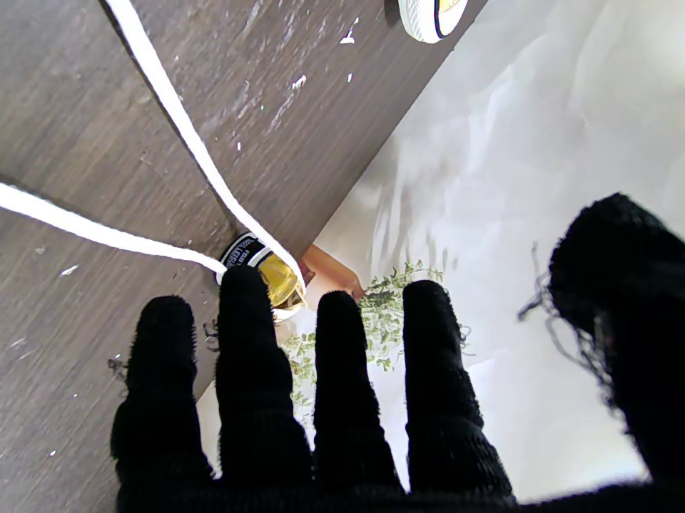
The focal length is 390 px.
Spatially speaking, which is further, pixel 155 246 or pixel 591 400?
pixel 591 400

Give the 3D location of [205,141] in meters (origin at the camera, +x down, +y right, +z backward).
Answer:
(-0.067, -0.080, -0.224)

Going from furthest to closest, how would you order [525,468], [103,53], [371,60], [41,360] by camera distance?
[525,468]
[371,60]
[41,360]
[103,53]

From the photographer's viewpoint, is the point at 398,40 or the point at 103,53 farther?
the point at 398,40

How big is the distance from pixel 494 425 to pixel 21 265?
59.3cm

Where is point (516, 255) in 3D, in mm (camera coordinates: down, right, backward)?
(-2, 264, -609)

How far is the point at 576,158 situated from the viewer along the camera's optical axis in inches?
24.69

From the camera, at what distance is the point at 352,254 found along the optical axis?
60.4cm

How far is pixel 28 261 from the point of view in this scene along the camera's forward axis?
0.167 metres

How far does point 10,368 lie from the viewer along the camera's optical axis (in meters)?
0.198

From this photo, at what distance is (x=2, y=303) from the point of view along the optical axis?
0.168m

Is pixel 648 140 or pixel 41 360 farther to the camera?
pixel 648 140

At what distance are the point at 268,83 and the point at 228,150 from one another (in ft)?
0.163

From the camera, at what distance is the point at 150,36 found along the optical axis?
151mm

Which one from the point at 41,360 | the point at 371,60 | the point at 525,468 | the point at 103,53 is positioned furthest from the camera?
the point at 525,468

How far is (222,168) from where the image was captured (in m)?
0.259

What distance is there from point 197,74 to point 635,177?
0.670 m

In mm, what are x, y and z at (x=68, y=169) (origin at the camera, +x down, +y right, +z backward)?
(-37, -115, -157)

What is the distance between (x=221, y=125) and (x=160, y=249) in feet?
0.303

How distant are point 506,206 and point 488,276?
4.47 inches

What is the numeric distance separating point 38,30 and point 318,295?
0.484 m

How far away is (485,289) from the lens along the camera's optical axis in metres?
0.603

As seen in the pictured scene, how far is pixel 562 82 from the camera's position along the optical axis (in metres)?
0.654
